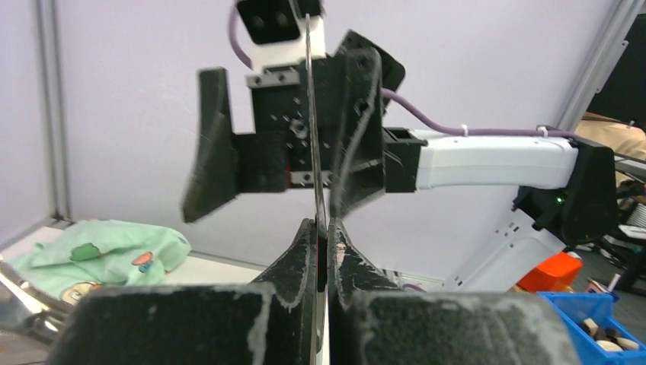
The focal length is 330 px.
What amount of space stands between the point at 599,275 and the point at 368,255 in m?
3.151

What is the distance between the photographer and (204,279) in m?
0.642

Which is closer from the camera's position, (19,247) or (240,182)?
(240,182)

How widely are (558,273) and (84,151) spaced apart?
109.8 cm

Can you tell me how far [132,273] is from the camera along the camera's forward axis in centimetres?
52.6

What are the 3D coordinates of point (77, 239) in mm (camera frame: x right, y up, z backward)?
(-458, -102, -594)

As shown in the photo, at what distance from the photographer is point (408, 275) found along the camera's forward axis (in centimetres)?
81.9

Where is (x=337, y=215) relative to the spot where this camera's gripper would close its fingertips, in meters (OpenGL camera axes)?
(0.007, 0.002, -0.023)

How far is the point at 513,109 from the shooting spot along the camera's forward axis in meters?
0.675

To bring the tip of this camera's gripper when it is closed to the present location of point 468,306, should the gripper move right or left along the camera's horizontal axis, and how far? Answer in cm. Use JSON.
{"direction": "right", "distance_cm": 1.6}

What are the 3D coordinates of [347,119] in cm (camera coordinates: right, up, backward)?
(1.2, 4.0, -20.9)

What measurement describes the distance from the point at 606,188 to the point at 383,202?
16.97 inches

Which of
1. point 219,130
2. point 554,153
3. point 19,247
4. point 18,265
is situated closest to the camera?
point 219,130

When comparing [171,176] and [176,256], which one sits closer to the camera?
[176,256]

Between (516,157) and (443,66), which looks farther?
(443,66)

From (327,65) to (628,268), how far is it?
3.671m

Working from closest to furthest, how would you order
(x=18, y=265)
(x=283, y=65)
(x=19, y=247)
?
(x=283, y=65) < (x=18, y=265) < (x=19, y=247)

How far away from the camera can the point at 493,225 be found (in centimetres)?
77.6

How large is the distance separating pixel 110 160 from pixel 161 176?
0.362ft

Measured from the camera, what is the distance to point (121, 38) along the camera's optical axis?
62.3cm

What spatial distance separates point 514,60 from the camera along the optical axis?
64.0 centimetres

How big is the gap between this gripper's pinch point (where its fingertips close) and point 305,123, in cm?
12.7

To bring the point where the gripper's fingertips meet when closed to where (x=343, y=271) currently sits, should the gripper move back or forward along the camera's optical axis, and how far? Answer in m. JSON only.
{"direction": "back", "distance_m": 0.065}

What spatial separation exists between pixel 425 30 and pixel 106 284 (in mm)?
737

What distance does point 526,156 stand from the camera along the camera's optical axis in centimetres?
36.1

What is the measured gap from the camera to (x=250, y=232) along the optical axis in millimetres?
783

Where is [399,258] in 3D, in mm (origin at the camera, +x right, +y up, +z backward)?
(176, -184, -808)
